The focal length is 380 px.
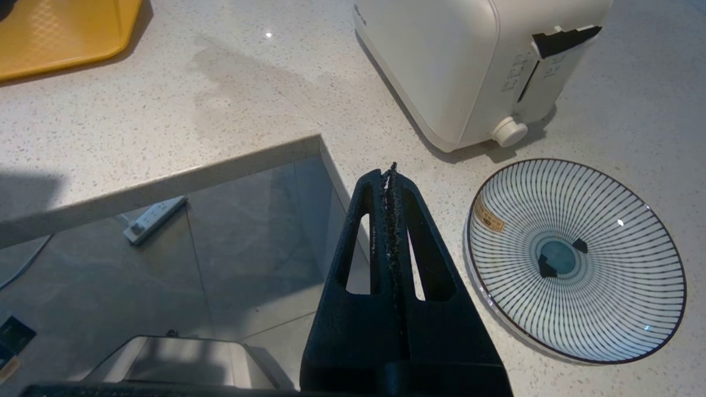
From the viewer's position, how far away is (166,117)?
397mm

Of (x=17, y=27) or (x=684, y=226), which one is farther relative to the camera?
(x=17, y=27)

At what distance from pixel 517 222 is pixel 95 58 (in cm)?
49.0

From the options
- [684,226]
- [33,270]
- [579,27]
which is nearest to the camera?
[579,27]

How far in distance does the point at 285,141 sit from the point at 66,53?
285 millimetres

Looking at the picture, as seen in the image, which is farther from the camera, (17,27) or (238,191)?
(238,191)

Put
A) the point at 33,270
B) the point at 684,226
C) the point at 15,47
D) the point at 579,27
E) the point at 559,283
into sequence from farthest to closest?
the point at 33,270 → the point at 15,47 → the point at 684,226 → the point at 559,283 → the point at 579,27

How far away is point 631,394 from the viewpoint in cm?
30.8

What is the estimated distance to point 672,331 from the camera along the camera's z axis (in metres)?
0.310

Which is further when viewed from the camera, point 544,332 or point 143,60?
point 143,60

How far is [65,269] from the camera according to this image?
3.670 ft

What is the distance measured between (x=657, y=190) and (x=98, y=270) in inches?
52.81

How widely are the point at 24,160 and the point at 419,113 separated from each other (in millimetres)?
392

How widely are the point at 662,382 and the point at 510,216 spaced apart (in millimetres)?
182

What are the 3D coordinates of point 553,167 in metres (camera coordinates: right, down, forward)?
(0.198, -0.031, 0.373)

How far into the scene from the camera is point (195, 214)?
1.230 m

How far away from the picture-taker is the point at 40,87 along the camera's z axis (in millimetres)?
405

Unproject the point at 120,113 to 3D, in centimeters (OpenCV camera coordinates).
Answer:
(-25.0, -9.1, 39.6)

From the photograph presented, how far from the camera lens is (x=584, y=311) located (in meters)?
0.337

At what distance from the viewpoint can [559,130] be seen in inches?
17.43

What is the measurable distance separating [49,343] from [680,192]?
1.419 metres

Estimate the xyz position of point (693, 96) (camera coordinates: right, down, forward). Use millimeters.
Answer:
(438, -132, 486)

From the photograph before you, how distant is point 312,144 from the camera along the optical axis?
40.7 centimetres
